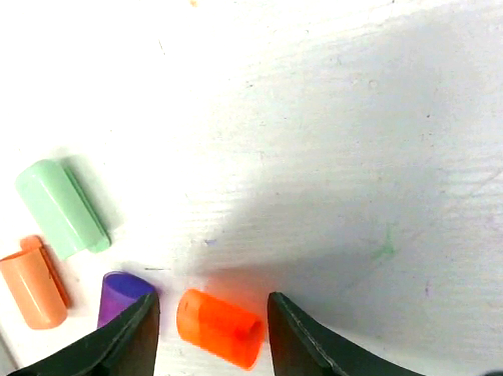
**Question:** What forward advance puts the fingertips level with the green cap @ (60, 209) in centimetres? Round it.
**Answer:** About 3 centimeters along the axis.

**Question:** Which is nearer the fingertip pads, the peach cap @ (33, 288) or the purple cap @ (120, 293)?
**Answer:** I'd say the purple cap.

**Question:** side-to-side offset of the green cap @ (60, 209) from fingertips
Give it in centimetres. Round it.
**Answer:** 6 centimeters to the left to line up with the green cap @ (60, 209).

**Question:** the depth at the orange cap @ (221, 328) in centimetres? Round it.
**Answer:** That's 15 centimeters.

